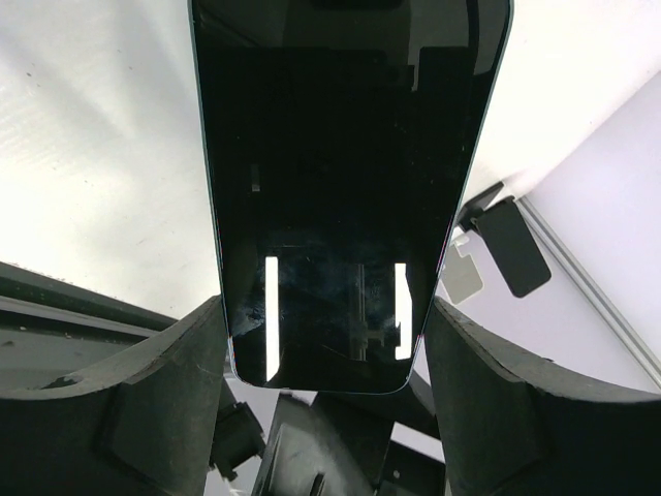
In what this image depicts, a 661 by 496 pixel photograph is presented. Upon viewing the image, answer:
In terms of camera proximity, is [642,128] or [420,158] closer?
[420,158]

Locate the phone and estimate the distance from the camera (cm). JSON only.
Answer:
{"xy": [341, 186], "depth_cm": 10.8}

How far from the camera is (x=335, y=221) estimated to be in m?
0.12

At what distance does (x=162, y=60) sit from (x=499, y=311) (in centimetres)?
93.9

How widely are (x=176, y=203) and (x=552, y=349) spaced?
0.95m

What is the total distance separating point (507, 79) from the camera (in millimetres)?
290

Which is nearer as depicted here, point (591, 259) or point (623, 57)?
point (623, 57)

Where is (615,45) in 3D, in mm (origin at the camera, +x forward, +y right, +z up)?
(359, 253, 186)

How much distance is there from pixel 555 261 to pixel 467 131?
99.8 centimetres

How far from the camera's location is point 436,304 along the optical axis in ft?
0.42

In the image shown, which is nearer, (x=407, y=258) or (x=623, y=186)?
(x=407, y=258)

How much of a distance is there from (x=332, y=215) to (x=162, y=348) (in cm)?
5.5

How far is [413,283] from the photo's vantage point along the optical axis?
12.8 cm

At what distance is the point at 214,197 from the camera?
0.357 ft

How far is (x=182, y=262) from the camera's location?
0.26m

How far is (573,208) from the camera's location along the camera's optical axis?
2.824 feet

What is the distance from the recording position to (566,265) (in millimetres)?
947

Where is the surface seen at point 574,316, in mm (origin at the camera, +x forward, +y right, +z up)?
(928, 559, -144)
